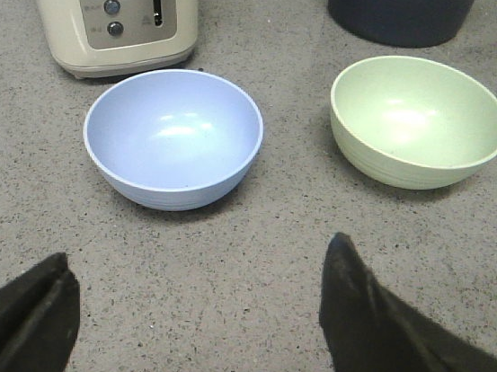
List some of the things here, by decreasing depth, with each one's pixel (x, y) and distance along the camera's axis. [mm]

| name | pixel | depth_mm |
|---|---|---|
| light green bowl | [414, 123] | 403 |
| blue bowl | [170, 139] | 380 |

